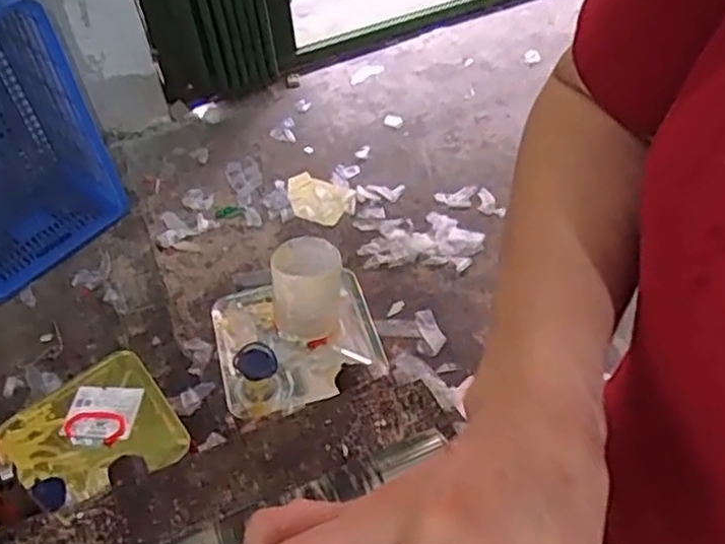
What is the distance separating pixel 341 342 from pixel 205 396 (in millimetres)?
482

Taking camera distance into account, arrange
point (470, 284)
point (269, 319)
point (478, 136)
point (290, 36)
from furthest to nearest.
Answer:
point (290, 36), point (478, 136), point (470, 284), point (269, 319)

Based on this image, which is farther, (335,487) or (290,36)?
(290,36)

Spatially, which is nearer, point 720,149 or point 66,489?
point 720,149

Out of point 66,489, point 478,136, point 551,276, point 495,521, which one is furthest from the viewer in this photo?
point 478,136

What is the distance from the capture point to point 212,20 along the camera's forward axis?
2057 millimetres

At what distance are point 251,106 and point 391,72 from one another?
0.477 meters

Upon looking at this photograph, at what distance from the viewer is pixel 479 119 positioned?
2.087m

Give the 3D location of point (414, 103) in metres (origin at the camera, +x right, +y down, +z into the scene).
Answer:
(0.150, -0.508, 2.144)

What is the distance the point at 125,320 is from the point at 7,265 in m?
0.379

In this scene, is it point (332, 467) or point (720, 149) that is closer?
point (720, 149)

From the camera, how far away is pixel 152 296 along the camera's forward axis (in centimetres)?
160.0

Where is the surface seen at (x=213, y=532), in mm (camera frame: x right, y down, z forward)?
(-61, 105, 276)

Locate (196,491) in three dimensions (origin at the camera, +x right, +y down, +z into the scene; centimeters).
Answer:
(-8.1, 10.7, 33.1)

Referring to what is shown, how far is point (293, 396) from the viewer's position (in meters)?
1.009

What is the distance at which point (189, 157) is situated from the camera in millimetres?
1978

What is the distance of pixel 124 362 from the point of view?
1071mm

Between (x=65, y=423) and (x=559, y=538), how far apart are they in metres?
0.951

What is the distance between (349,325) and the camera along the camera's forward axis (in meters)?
1.097

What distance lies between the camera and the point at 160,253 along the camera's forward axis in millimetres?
1716

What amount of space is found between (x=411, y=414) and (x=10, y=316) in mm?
1533

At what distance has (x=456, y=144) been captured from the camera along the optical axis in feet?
6.550

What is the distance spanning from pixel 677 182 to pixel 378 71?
2.137 metres
